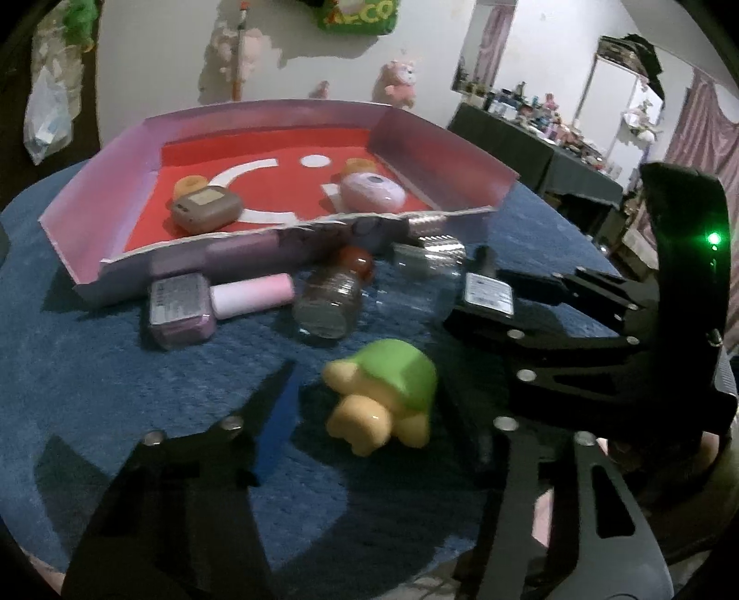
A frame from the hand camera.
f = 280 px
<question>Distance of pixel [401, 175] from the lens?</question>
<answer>0.302 m</answer>
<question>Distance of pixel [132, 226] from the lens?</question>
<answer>0.169 m</answer>
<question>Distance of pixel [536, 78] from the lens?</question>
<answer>1.215 m</answer>
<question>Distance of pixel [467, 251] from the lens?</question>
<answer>0.221 m</answer>
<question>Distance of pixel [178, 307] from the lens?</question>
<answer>0.113 m</answer>
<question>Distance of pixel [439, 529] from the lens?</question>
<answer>0.084 m</answer>
